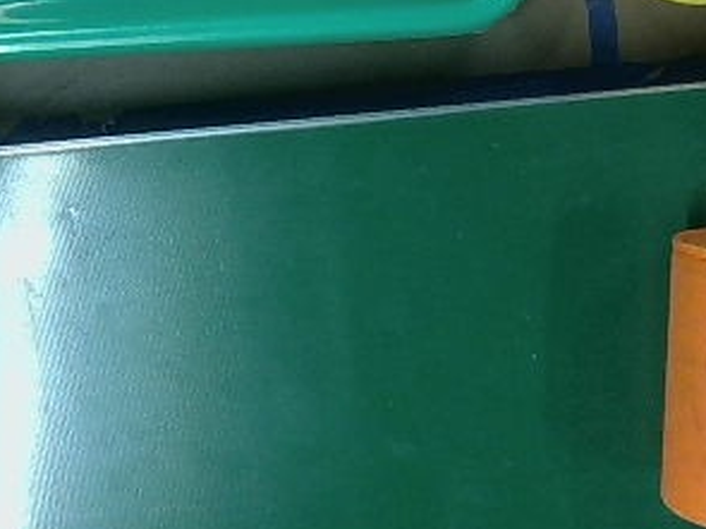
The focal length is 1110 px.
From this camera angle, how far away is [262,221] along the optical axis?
340 millimetres

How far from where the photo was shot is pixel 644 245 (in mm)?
334

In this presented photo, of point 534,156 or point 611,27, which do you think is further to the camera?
point 611,27

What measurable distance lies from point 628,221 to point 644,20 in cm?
9.1

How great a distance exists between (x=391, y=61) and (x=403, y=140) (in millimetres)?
70

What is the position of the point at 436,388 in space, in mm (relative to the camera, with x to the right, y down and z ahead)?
(26, 39, 348)

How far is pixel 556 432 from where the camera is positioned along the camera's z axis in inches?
13.72

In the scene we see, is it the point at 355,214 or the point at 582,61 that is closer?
the point at 355,214

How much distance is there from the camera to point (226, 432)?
357mm

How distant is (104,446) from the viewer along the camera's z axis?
1.184ft

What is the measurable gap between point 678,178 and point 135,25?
0.608 feet

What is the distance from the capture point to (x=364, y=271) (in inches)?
13.45

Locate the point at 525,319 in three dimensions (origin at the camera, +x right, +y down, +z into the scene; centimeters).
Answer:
(5.4, 1.7, 34.1)

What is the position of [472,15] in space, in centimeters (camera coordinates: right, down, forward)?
(4.0, -8.3, 36.2)

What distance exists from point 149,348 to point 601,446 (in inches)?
5.71

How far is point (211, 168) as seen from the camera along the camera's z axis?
338mm

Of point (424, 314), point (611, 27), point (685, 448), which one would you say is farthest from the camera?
point (611, 27)

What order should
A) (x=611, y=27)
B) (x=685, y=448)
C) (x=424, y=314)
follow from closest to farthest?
1. (x=685, y=448)
2. (x=424, y=314)
3. (x=611, y=27)

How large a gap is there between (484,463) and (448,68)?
13.9 cm

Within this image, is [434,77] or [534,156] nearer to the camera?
[534,156]

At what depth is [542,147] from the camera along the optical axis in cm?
32.8

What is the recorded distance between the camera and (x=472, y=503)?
1.164ft

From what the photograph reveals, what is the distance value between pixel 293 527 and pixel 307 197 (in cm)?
10.7
